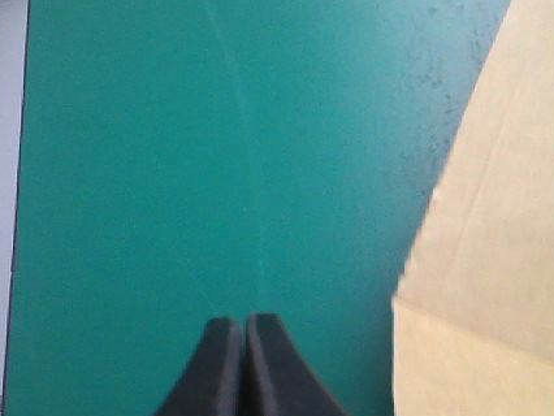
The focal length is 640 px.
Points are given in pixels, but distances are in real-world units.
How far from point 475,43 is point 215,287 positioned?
22.4cm

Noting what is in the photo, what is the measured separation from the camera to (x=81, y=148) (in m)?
0.472

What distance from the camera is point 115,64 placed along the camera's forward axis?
1.586ft

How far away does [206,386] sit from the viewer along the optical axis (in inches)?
3.55

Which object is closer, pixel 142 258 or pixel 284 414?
pixel 284 414

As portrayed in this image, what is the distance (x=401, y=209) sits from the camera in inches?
15.48

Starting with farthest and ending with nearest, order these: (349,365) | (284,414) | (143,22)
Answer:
(143,22) > (349,365) > (284,414)

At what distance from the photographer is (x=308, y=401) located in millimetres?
87

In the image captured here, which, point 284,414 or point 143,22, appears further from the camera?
point 143,22

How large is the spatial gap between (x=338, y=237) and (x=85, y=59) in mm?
250

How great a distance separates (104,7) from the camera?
0.502 m

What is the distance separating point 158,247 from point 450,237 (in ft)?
0.617

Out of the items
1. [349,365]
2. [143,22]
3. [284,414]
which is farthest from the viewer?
[143,22]

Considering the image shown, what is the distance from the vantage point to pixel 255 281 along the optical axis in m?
0.406

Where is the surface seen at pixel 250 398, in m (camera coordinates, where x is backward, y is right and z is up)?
(-0.095, -0.004, -0.028)

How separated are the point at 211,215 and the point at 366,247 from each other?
4.13 inches

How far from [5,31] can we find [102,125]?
116.0 centimetres

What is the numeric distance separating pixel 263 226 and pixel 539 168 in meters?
0.164

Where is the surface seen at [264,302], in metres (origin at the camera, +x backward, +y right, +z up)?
(-0.401, -0.008, -0.059)

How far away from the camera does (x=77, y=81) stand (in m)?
0.491

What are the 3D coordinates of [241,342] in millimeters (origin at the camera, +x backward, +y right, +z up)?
(-104, -6, -22)

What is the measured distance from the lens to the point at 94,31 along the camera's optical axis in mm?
498

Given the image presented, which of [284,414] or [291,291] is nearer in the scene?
[284,414]
